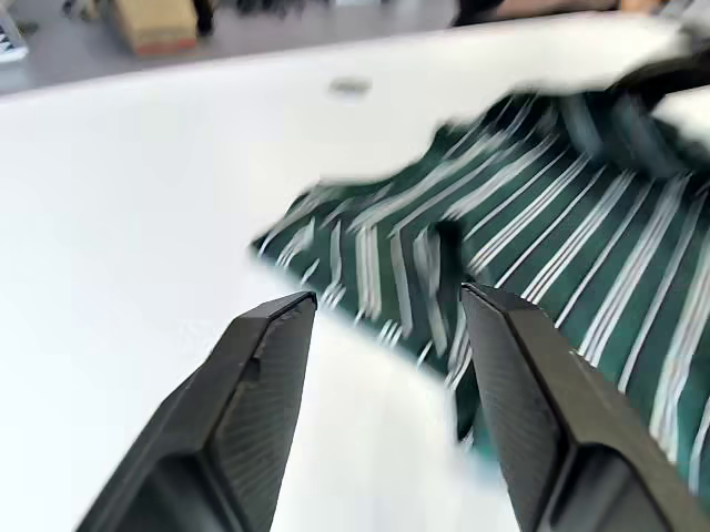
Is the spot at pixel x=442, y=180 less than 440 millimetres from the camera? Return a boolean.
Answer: true
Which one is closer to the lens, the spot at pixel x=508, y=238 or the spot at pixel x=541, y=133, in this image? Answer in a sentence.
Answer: The spot at pixel x=508, y=238 is nearer the lens.
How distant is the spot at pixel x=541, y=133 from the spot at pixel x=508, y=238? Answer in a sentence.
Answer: It's about 179 millimetres.
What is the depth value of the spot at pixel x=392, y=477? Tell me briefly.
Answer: 156 millimetres or so.
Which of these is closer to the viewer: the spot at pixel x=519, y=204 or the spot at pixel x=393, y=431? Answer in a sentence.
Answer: The spot at pixel x=393, y=431 is in front.
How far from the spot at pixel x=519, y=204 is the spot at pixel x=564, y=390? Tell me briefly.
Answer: approx 274 millimetres
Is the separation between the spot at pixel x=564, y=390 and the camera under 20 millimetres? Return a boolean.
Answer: false
